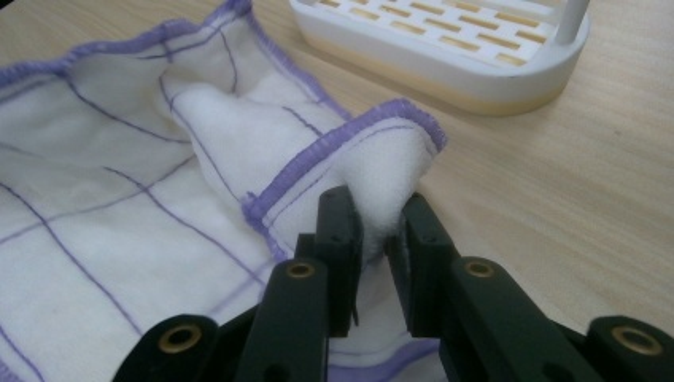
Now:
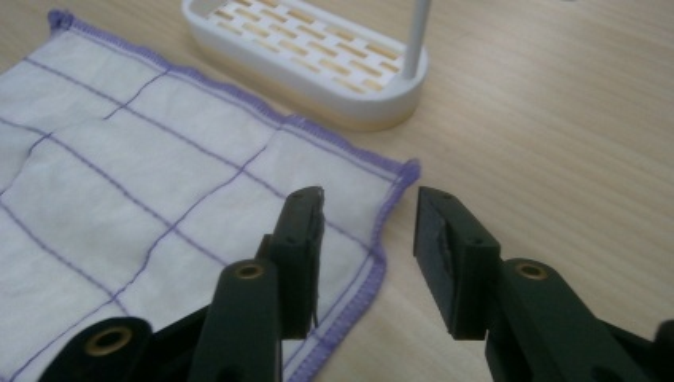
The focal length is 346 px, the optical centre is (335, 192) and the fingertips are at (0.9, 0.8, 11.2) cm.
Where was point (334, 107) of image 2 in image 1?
[464, 88]
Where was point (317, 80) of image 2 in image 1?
[442, 58]
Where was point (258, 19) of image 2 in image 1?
[366, 2]
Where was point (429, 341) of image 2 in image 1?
out of view
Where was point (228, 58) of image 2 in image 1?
[336, 46]
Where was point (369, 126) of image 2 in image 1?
[508, 109]
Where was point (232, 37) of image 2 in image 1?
[342, 21]
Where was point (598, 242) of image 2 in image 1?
out of view
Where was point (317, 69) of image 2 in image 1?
[439, 47]
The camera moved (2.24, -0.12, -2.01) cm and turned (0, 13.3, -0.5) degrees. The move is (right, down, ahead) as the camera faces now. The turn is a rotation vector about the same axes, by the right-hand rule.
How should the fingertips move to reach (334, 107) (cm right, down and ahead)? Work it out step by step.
In image 1: (464, 88)
Lens distortion: small
Without the rotation = (464, 88) rotated by (0, -13.3, 0.5) degrees = (379, 95)
Disparity in x = 379 - 334 = 45 px
Pixels from centre = 379 - 335 = 44 px
Depth = (focal length × move right - pixels from centre × move ahead) / disparity = (346 × 2.24 - 44 × (-2.01)) / 45 = (775.04 - (-88.44)) / 45 = 863.48 / 45 = 19.2 cm
Right of the camera = (x - centre x) × depth / focal length = (334 - 335) × 19.2 / 346 = -0.1 cm
Down from the camera = (y - centre y) × depth / focal length = (107 - 192) × 19.2 / 346 = -4.7 cm
Offset = (right, down, depth) - fingertips = (-0.1, -4.7, 19.2) - (0.9, 0.8, 11.2) = (-1.0, -5.5, 8.0) cm
If I closed now, would that point be between the fingertips? no
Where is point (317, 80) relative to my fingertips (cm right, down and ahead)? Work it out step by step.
In image 1: (442, 58)
Lens distortion: small
Without the rotation = (442, 58) rotated by (0, -13.3, 0.5) degrees = (360, 64)
Disparity in x = 360 - 317 = 43 px
Pixels from centre = 360 - 335 = 25 px
Depth = (focal length × move right - pixels from centre × move ahead) / disparity = (346 × 2.24 - 25 × (-2.01)) / 43 = (775.04 - (-50.25)) / 43 = 825.29 / 43 = 19.2 cm
Right of the camera = (x - centre x) × depth / focal length = (317 - 335) × 19.2 / 346 = -1.0 cm
Down from the camera = (y - centre y) × depth / focal length = (80 - 192) × 19.2 / 346 = -6.2 cm
Offset = (right, down, depth) - fingertips = (-1.0, -6.2, 19.2) - (0.9, 0.8, 11.2) = (-1.9, -7.0, 8.0) cm
If I closed now, would that point be between the fingertips? no
